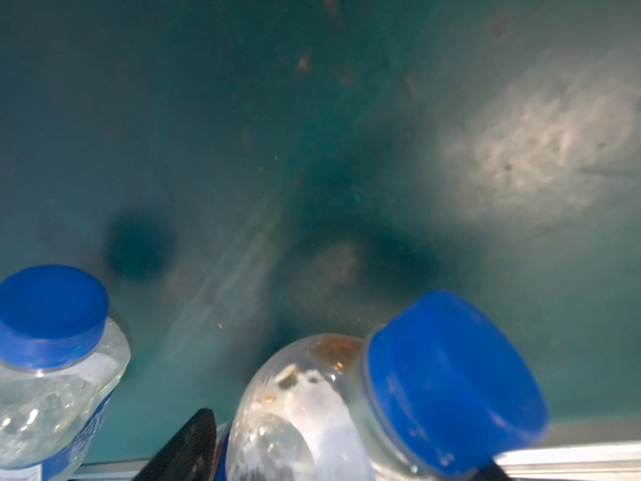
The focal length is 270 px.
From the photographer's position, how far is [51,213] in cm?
10.0

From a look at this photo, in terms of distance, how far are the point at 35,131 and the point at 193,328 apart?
0.273ft

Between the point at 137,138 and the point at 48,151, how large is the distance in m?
0.035

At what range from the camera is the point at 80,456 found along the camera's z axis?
0.383 feet

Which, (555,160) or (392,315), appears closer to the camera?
(555,160)

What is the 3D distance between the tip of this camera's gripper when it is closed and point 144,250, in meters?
0.084

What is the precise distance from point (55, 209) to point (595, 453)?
0.751 ft

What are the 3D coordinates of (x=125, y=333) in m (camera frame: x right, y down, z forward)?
(-0.100, 0.045, 0.134)

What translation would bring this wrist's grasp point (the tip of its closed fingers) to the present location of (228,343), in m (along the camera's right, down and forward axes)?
(-0.039, -0.013, 0.030)

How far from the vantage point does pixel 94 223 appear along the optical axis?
3.87 inches

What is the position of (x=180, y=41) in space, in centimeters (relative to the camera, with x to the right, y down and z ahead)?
(-3.2, -4.2, 6.3)

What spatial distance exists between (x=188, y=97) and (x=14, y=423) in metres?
0.121

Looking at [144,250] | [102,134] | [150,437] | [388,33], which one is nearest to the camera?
[388,33]

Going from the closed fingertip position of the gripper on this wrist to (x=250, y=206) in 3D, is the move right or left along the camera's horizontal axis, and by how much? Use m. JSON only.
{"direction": "left", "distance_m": 0.018}

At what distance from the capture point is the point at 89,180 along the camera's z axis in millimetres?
88

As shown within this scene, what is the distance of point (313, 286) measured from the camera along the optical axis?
93mm

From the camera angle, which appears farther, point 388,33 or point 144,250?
point 144,250

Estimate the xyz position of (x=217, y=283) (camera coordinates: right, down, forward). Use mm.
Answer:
(-39, 16, 101)

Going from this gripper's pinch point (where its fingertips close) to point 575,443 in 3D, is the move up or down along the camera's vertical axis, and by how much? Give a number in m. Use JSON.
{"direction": "down", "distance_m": 0.020}

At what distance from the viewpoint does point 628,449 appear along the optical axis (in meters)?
0.101

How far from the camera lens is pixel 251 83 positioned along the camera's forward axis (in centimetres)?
6.5

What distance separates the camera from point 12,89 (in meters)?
0.077

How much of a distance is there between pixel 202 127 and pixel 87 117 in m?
0.035

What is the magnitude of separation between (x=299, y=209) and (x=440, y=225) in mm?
39

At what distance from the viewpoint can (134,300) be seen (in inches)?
4.64

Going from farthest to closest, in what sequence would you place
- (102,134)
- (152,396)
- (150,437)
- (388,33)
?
(150,437), (152,396), (102,134), (388,33)

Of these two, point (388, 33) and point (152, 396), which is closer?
point (388, 33)
